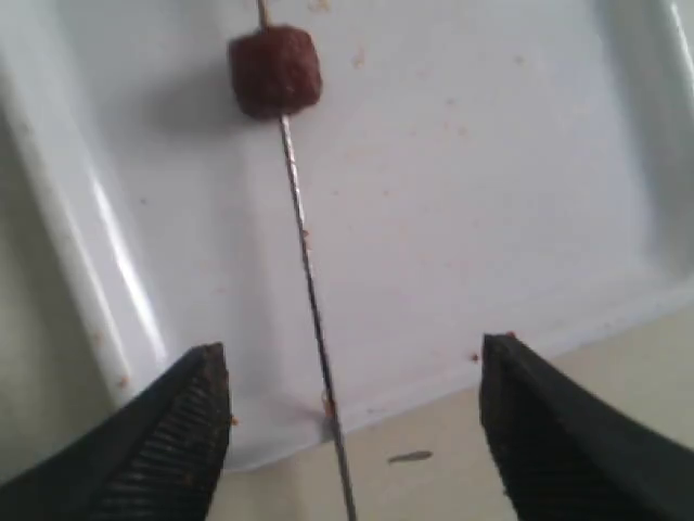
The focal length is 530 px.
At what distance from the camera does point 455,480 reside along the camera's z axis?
16.6cm

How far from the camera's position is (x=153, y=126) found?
15.1 centimetres

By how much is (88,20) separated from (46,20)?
1.1 centimetres

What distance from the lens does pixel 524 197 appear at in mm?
168

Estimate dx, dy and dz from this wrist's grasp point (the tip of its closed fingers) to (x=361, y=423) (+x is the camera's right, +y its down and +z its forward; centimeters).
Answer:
(0.3, 2.3, 3.8)

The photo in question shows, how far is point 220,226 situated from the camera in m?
0.154

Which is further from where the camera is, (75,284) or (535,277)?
(535,277)

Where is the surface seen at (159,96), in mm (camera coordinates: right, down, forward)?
(-52, -39, 151)

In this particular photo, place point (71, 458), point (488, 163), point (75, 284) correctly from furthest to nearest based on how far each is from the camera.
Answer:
point (488, 163)
point (75, 284)
point (71, 458)

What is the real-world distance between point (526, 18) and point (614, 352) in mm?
109

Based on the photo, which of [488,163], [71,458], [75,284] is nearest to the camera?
[71,458]

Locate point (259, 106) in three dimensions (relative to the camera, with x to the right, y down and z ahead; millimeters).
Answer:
(-23, -35, 144)

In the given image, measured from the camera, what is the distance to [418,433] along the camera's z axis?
164 mm

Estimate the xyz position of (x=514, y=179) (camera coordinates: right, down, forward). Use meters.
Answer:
(0.053, -0.018, 0.167)

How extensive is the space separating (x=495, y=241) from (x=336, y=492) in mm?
90

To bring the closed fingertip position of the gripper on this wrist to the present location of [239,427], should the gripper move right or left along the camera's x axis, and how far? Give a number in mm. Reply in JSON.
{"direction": "left", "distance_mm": 32}

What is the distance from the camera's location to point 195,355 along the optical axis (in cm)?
10.8

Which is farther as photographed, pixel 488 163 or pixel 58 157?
pixel 488 163

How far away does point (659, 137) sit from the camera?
17.4 centimetres

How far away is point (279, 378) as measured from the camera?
0.515 ft

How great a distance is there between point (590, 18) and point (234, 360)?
0.152 m

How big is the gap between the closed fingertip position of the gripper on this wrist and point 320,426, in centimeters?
4.3

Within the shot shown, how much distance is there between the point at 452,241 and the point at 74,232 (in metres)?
0.107

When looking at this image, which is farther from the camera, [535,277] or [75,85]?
[535,277]

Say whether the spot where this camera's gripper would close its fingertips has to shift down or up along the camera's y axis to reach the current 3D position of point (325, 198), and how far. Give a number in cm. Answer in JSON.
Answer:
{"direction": "up", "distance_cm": 4.3}

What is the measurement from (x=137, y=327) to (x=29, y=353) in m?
0.030

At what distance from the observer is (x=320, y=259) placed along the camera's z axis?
0.158 m
